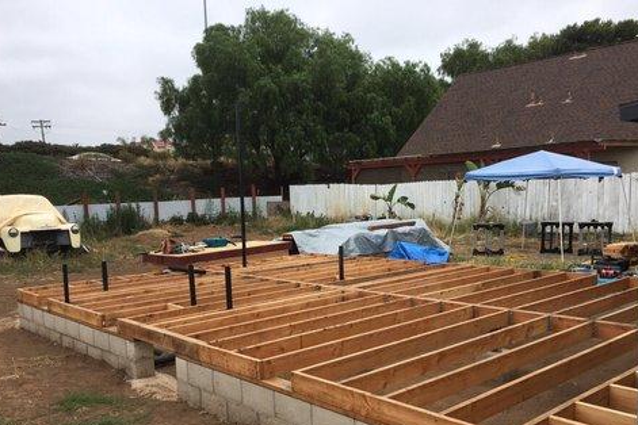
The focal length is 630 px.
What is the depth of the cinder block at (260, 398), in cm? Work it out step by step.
Edge pixels: (242, 381), (273, 414)
Actual size: about 30.3 cm
Size in the image = sqrt((273 - 242)^2 + (414 - 381)^2) = 45 px
Depth = focal length * actual size / size in the image = 630 * 30.3 / 45 = 424.2 cm
